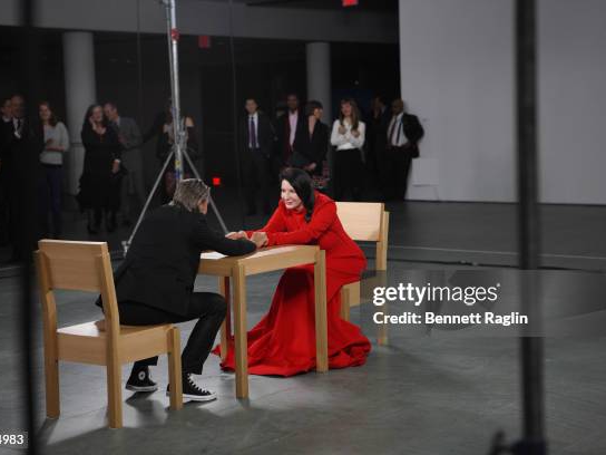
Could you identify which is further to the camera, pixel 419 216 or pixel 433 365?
pixel 419 216

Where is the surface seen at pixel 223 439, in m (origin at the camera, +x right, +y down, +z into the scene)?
(-0.31, 0.82, 3.79)

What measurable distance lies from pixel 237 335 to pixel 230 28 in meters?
5.71

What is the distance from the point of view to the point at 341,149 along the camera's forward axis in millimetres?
11651

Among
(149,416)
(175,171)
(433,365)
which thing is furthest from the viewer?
(175,171)

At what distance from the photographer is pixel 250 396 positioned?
174 inches

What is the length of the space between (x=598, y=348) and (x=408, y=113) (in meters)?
8.16

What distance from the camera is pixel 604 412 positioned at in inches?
157

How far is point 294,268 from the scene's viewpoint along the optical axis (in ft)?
16.3

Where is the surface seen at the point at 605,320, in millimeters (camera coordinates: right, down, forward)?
(1689, 520, 5473)

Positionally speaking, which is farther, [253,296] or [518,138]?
[253,296]

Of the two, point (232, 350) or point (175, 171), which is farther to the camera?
point (175, 171)

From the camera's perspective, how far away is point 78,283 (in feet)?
13.2

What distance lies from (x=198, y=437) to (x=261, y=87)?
12408 millimetres

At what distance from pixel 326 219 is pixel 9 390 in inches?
69.3

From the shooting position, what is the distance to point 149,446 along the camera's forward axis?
147 inches

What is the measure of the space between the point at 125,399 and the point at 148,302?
23.8 inches

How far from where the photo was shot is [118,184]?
9.45m

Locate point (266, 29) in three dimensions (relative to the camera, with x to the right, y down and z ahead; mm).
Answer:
(-486, -2656, 13139)

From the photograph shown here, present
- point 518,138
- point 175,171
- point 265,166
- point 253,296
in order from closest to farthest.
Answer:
point 518,138 < point 253,296 < point 175,171 < point 265,166

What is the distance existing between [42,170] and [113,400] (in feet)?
17.2

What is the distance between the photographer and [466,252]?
27.4 feet

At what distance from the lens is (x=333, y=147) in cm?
1256
